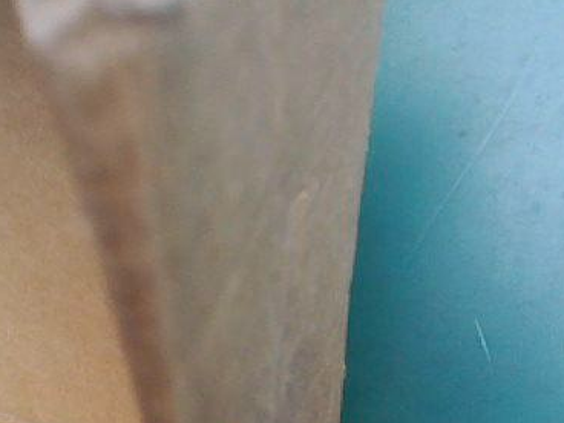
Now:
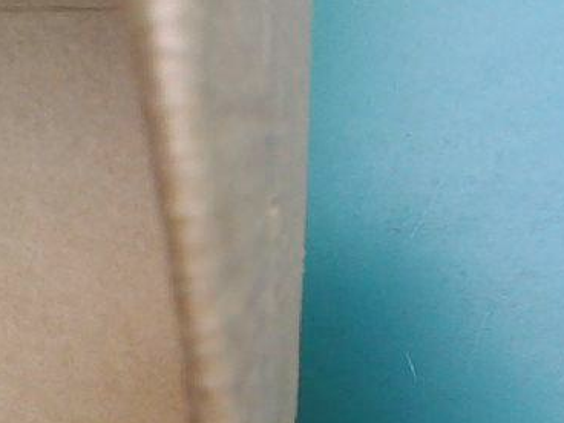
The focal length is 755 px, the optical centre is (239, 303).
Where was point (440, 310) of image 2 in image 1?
[508, 246]
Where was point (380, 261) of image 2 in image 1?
[417, 173]
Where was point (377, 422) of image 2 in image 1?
[410, 410]
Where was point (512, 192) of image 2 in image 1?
out of view
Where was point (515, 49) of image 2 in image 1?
out of view
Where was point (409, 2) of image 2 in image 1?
out of view
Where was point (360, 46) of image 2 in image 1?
out of view
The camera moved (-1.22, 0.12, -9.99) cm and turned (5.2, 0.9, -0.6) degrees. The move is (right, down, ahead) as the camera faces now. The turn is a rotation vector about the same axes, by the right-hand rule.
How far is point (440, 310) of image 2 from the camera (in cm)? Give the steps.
In image 1: (508, 246)
Lens distortion: small
Corrected for the turn = (508, 246) rotated by (-5.2, -0.9, 0.6) degrees = (494, 317)
Disparity in x = 494 − 440 = 54 px
Pixels from centre = 494 − 239 = 255 px
Depth = (focal length × move right − pixels from centre × move ahead) ÷ disparity = (755 × (-1.22) − 255 × (-9.99)) ÷ 54 = (-921.1 − (-2547.45)) ÷ 54 = 1626.35 ÷ 54 = 30.1 cm
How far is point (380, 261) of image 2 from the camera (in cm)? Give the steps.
In image 1: (417, 173)
Lens distortion: small
Corrected for the turn = (417, 173) rotated by (-5.2, -0.9, 0.6) degrees = (404, 245)
Disparity in x = 404 − 380 = 24 px
Pixels from centre = 404 − 239 = 165 px
Depth = (focal length × move right − pixels from centre × move ahead) ÷ disparity = (755 × (-1.22) − 165 × (-9.99)) ÷ 24 = (-921.1 − (-1648.35)) ÷ 24 = 727.25 ÷ 24 = 30.3 cm
